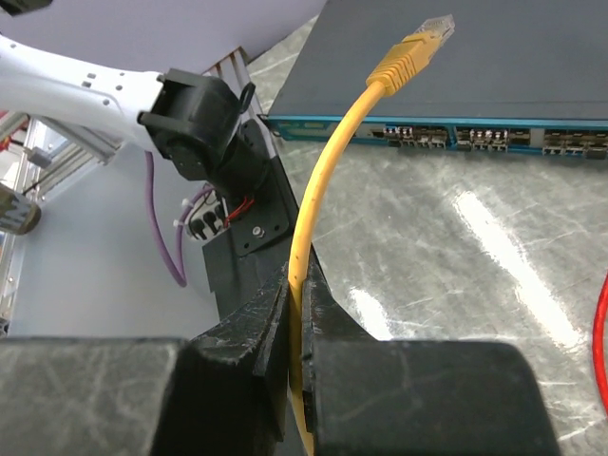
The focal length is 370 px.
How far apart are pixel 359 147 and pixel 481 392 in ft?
1.292

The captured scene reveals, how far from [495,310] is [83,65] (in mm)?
419

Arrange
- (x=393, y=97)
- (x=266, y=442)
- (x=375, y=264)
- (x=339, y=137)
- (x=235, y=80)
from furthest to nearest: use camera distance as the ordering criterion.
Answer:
(x=235, y=80)
(x=393, y=97)
(x=375, y=264)
(x=339, y=137)
(x=266, y=442)

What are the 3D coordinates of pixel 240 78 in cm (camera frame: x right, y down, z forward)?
(-11.0, -23.2, 58.4)

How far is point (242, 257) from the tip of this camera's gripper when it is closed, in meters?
0.271

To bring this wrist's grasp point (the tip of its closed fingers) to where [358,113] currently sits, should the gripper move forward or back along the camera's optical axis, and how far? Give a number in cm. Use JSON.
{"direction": "back", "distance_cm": 2.2}

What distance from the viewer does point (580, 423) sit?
22.8 cm

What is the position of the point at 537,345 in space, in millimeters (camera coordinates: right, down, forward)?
(156, 83, 256)

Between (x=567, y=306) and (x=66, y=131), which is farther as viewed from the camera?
(x=66, y=131)

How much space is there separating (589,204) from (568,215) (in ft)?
0.053

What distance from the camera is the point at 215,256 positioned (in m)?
0.431

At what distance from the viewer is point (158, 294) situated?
0.450 m

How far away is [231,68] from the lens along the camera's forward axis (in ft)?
2.006

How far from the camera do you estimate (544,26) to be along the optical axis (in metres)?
0.316

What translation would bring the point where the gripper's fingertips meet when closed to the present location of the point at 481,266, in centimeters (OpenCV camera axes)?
(14.1, 1.4, 14.7)

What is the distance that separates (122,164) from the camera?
638 millimetres

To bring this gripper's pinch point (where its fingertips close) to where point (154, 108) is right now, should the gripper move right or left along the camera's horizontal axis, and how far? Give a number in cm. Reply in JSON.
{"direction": "left", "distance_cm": 13.8}

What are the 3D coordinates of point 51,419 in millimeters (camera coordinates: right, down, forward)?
(-21, 16, 30)

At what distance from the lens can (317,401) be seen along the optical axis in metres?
0.031

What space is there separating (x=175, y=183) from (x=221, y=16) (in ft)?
0.898

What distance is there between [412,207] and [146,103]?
0.262m

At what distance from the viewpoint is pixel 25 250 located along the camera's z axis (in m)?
0.666

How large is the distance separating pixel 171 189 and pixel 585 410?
50.7 centimetres

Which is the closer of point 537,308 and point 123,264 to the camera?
point 537,308

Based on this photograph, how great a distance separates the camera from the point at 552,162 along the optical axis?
306 mm

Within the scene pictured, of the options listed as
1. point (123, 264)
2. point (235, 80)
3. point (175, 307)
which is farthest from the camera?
point (235, 80)

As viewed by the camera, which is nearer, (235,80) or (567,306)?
(567,306)
